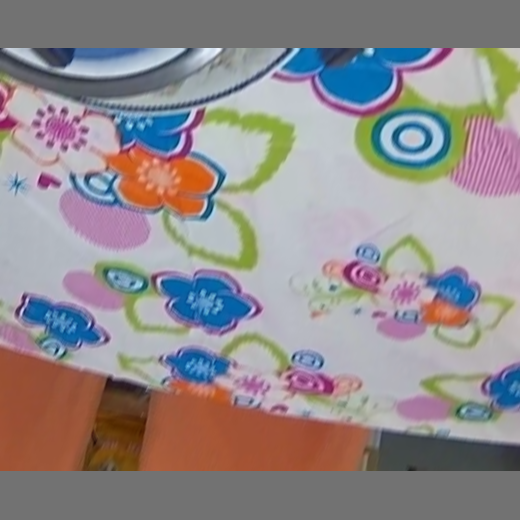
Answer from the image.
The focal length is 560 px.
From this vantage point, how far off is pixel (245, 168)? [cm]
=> approximately 30cm
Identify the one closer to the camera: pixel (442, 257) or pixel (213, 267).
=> pixel (442, 257)
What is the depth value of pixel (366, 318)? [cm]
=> approximately 40cm
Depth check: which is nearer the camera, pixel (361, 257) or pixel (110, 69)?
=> pixel (110, 69)
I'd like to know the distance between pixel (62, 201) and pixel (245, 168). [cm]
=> approximately 14cm
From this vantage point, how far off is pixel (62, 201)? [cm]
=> approximately 36cm
